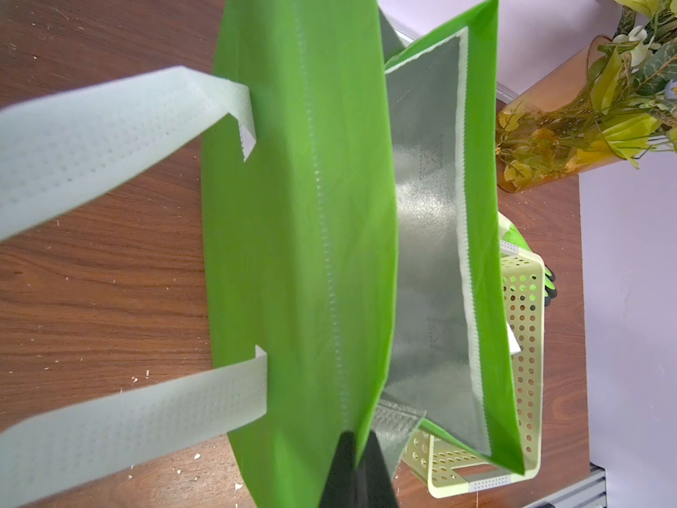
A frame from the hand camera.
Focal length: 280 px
Determine whether the surface at column 593, row 21 is positioned at a distance of less than 0.72 meters from the camera. Reply YES or NO.
YES.
Straight-line distance, the surface at column 568, row 150 to the surface at column 554, row 225 in m? Answer in a sentence.
They're about 0.25 meters apart.
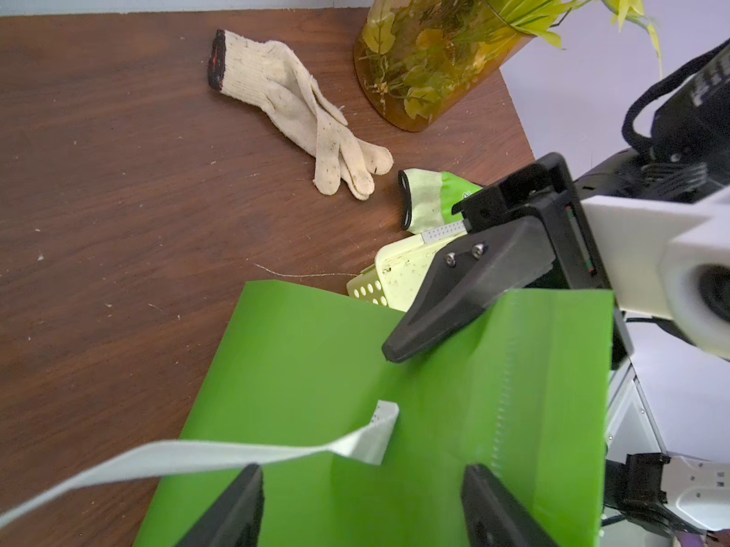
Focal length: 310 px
Determine whether the surface at column 103, row 355 is positioned at a distance of less than 0.1 meters from the camera. Reply YES or NO.
NO.
Straight-line distance, the surface at column 103, row 355 to the surface at column 431, row 277 in m? Answer in a sentence.
They're about 0.26 meters apart.
